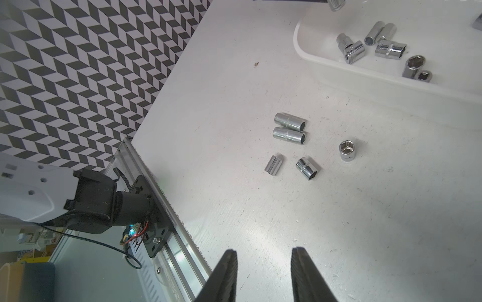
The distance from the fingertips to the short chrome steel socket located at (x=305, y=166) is 14.2 cm.
